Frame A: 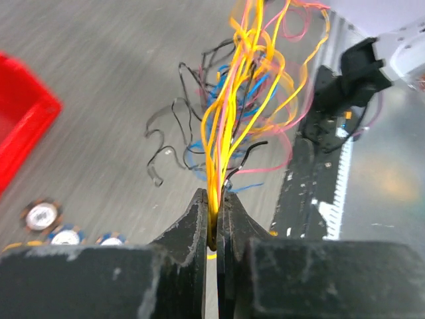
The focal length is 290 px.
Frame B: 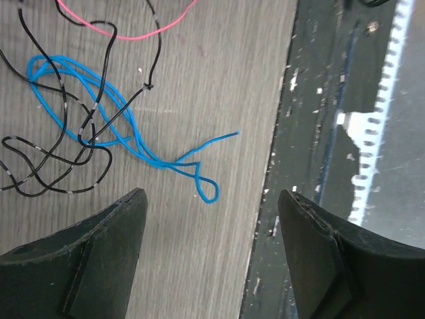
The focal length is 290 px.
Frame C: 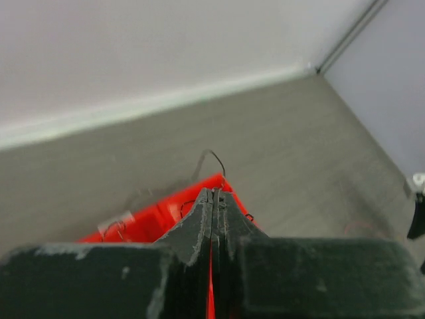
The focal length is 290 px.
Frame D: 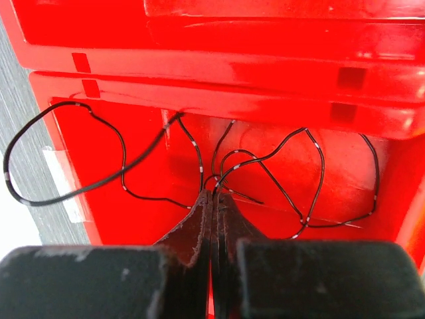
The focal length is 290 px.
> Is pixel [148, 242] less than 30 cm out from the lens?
yes
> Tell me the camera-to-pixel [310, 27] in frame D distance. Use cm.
12.1
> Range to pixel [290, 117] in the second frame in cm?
23.1
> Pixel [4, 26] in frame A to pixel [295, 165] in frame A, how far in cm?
47.7
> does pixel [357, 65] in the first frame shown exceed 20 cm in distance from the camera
yes
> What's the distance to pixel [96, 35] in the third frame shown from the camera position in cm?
41.2
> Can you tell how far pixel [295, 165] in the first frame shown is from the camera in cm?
50.1
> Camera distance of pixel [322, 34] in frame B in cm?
22.8
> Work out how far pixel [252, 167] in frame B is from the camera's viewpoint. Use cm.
22.6
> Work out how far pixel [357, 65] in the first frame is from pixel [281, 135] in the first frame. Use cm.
16.9
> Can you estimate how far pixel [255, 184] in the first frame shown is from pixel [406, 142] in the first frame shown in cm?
44.2
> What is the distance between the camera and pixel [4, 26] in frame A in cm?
39.0
